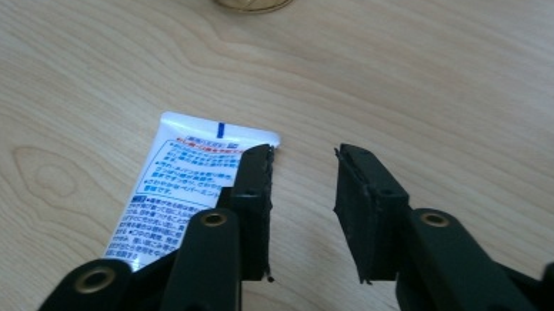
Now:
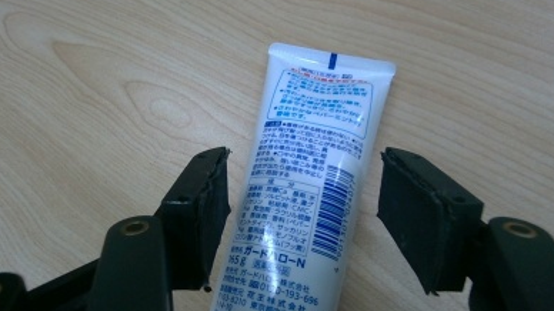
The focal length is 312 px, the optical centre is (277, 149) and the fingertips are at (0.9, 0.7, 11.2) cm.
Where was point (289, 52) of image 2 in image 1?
[179, 121]
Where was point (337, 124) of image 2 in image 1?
[201, 200]
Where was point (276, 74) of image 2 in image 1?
[158, 145]
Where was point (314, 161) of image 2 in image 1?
[167, 241]
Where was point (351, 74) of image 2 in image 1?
[238, 144]
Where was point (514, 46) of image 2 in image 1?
[397, 116]
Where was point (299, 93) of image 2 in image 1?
[174, 165]
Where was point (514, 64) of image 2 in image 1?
[396, 134]
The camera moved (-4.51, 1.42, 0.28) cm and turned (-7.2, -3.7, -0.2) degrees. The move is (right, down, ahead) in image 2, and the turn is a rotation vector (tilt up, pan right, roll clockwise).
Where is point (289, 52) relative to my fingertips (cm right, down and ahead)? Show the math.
In image 1: (179, 121)
Lens distortion: small
With the camera's turn undone = (179, 121) rotated by (7.2, 3.7, 0.2) degrees = (199, 81)
Shift in x = 199 - 289 = -90 px
Pixels from centre = 199 - 277 = -78 px
Depth = (focal length · move right - pixels from centre · move ahead) / shift = (312 · (-4.51) - (-78) · 0.28) / (-90) = (-1407.12 - (-21.84)) / (-90) = -1385.28 / (-90) = 15.4 cm
Right of the camera = (x - centre x) · depth / focal length = (289 - 277) · 15.4 / 312 = 0.6 cm
Down from the camera = (y - centre y) · depth / focal length = (52 - 149) · 15.4 / 312 = -4.8 cm
Offset = (right, down, depth) - fingertips = (0.6, -4.8, 15.4) - (0.9, 0.7, 11.2) = (-0.3, -5.5, 4.2) cm
Would the fingertips close on that exact spot? no
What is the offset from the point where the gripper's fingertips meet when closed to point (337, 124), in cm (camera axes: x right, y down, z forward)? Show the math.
In image 1: (201, 200)
Lens distortion: small
With the camera's turn undone = (201, 200) rotated by (7.2, 3.7, 0.2) degrees = (223, 160)
Shift in x = 223 - 337 = -114 px
Pixels from centre = 223 - 277 = -54 px
Depth = (focal length · move right - pixels from centre · move ahead) / shift = (312 · (-4.51) - (-54) · 0.28) / (-114) = (-1407.12 - (-15.12)) / (-114) = -1392 / (-114) = 12.2 cm
Right of the camera = (x - centre x) · depth / focal length = (337 - 277) · 12.2 / 312 = 2.3 cm
Down from the camera = (y - centre y) · depth / focal length = (124 - 149) · 12.2 / 312 = -1.0 cm
Offset = (right, down, depth) - fingertips = (2.3, -1.0, 12.2) - (0.9, 0.7, 11.2) = (1.4, -1.7, 1.0) cm
Would the fingertips close on that exact spot? maybe
